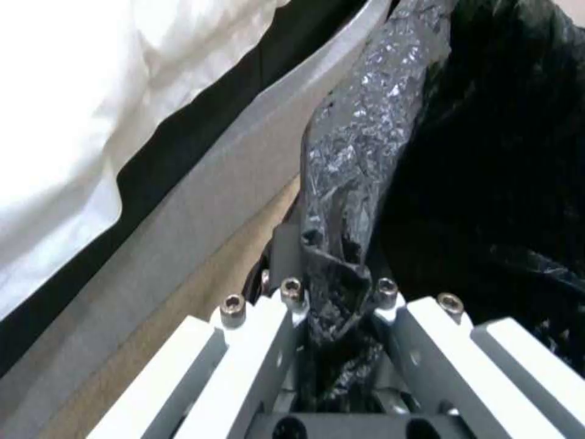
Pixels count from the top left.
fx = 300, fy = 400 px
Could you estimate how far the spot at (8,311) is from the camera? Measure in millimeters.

Its depth is about 220 millimeters.

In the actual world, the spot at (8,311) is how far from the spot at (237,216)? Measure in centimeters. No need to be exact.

39 centimeters or so.

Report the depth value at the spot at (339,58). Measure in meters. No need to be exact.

0.65 meters, roughly.

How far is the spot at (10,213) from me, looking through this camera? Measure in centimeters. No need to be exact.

The spot at (10,213) sits about 19 centimeters away.

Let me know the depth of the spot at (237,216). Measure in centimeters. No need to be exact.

Estimated at 59 centimeters.

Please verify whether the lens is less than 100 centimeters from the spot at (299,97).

yes

